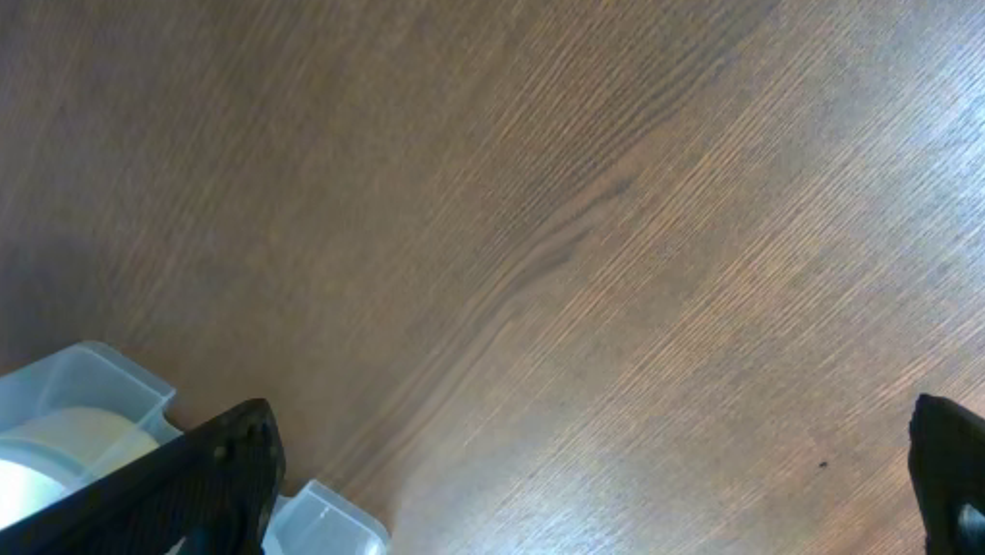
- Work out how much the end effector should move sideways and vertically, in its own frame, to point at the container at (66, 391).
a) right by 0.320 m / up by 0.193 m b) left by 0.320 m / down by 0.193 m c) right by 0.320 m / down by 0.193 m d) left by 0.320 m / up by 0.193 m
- b
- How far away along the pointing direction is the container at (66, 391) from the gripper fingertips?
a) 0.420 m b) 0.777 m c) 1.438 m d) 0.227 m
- d
